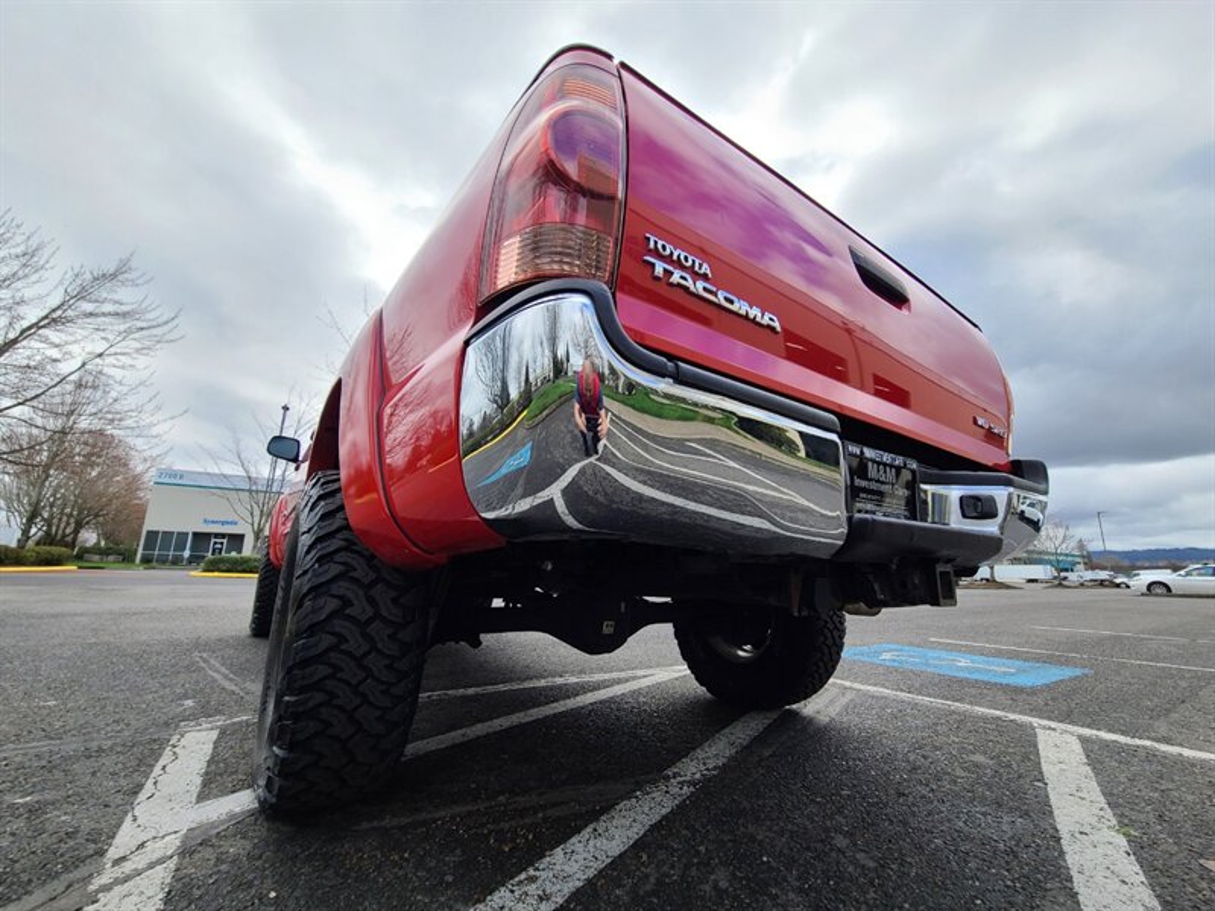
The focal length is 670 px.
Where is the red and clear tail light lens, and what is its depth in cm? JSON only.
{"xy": [559, 182], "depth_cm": 135.9}
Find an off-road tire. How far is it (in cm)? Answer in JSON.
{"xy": [336, 665], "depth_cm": 166.4}
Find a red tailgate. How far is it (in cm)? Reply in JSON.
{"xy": [793, 290], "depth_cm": 168.2}
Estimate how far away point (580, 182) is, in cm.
135.5
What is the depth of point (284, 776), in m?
1.631
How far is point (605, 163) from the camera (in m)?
1.391
